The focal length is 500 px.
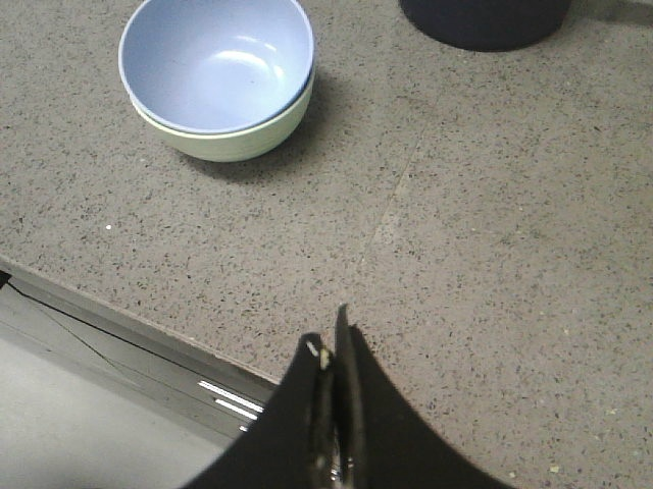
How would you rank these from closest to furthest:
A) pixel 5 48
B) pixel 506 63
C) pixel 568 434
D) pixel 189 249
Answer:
pixel 568 434, pixel 189 249, pixel 506 63, pixel 5 48

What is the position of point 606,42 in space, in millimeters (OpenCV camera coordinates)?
(234, -163, 427)

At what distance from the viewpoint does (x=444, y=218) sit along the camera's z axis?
342 mm

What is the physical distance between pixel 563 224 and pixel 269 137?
0.205 m

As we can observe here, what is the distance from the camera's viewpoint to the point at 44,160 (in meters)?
0.394

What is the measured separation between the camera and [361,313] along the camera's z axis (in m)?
0.309

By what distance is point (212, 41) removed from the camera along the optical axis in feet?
1.294

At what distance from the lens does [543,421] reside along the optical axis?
27.0cm

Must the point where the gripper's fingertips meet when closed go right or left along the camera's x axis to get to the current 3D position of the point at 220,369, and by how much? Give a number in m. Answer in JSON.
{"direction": "left", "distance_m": 0.071}

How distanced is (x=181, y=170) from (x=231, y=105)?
6.3cm

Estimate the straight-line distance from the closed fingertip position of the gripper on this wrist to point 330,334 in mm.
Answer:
188

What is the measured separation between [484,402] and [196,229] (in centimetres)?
21.5

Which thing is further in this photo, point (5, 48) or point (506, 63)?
point (5, 48)

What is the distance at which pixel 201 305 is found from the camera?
1.045ft

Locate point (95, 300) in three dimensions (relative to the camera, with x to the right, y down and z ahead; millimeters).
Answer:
(-152, 43, 326)

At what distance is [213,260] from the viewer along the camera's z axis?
33.6 cm

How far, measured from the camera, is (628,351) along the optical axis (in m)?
0.287

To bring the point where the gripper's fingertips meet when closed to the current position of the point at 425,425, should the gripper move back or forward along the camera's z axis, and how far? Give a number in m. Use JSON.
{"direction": "back", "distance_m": 0.041}

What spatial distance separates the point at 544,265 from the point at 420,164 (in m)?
0.111

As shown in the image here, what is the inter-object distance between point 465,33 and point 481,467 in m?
0.337

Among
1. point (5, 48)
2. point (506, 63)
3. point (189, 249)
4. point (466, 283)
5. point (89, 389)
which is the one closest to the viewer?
point (466, 283)

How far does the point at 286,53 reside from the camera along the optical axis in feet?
1.260

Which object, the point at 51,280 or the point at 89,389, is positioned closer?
the point at 51,280

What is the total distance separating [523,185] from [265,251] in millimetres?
186

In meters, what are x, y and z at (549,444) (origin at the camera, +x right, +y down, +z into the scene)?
(0.115, 0.110, 0.264)

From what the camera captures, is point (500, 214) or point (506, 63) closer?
point (500, 214)

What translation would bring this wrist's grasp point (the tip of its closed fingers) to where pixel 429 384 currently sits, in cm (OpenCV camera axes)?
(5.5, 5.4, 16.6)
